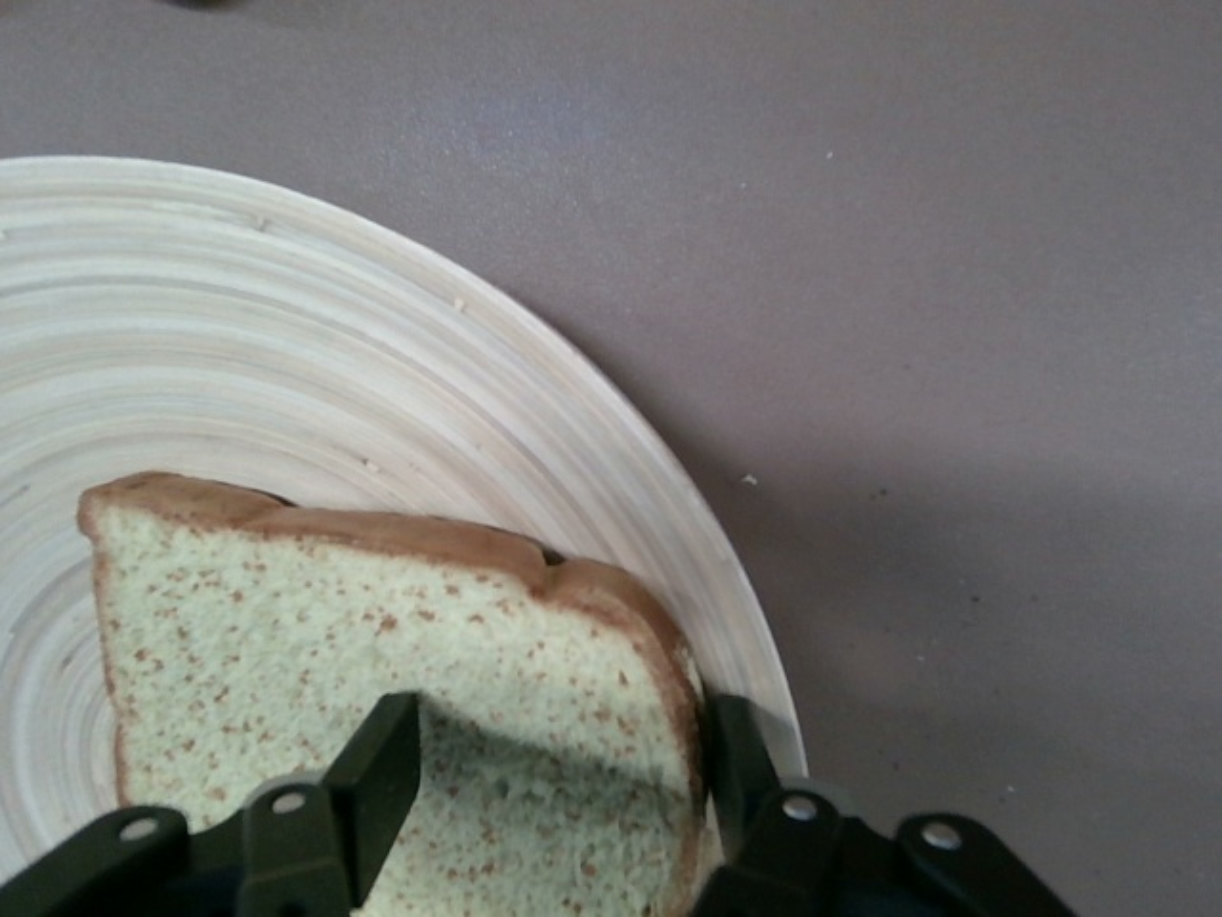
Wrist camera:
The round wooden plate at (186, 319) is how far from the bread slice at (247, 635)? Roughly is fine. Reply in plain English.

Somewhere around 7 centimeters.

